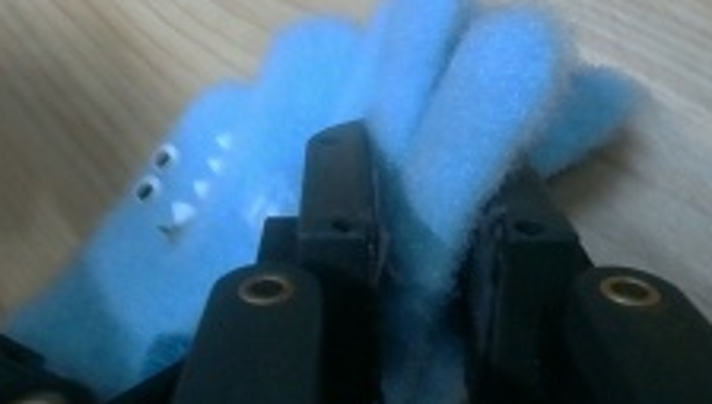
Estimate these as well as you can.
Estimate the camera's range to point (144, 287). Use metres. ~0.12 m
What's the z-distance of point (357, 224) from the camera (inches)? ~3 in
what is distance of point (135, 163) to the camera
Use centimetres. ~15 cm
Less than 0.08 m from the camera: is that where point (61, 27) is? no
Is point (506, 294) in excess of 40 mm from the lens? yes
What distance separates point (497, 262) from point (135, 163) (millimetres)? ~98 mm
